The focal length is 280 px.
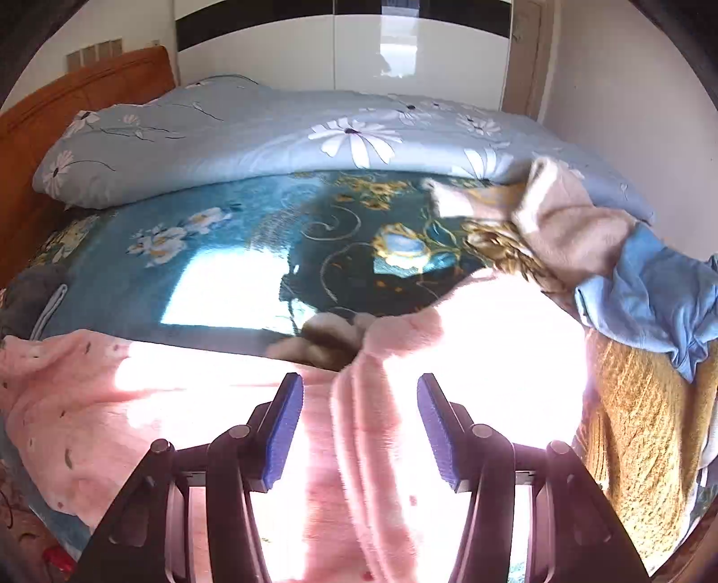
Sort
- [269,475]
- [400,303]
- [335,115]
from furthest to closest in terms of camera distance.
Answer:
[335,115], [400,303], [269,475]

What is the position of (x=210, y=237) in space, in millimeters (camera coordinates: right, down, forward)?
(-219, -106, 357)

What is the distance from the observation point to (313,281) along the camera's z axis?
11.40 inches

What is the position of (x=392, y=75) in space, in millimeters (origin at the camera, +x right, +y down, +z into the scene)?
(205, -1365, 1168)

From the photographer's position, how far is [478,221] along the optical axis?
0.361 m

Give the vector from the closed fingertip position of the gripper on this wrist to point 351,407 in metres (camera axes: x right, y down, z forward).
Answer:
(-0.005, 0.017, 0.013)

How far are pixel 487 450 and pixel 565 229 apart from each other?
375 mm

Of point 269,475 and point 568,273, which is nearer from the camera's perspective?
point 269,475

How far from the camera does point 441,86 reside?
119.3cm

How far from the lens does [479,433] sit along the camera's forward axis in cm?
7.3

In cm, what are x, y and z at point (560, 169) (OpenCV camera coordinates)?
(33.1, -22.6, 31.2)

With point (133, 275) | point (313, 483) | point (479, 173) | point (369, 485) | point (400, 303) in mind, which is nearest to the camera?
point (369, 485)

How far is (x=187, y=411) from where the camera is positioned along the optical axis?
17.1 centimetres

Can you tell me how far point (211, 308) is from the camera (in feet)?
0.884

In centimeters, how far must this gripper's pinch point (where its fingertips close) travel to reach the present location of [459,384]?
7.0

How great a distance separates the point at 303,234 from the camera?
34.5 cm

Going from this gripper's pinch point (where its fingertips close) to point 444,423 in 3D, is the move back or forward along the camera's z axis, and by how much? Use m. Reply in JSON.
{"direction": "back", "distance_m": 0.048}

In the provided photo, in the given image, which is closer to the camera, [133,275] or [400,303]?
[400,303]

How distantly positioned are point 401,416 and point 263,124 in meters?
0.763

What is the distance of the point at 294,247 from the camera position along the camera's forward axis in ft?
1.076

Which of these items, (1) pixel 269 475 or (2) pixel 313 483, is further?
(2) pixel 313 483

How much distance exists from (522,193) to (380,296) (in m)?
0.369

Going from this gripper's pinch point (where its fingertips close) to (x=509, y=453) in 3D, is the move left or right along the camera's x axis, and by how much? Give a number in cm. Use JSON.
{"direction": "right", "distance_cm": 4.3}

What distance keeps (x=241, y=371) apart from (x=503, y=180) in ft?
1.765

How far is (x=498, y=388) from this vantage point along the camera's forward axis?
161 millimetres

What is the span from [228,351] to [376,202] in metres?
0.297

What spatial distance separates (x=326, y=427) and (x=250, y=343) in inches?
4.78
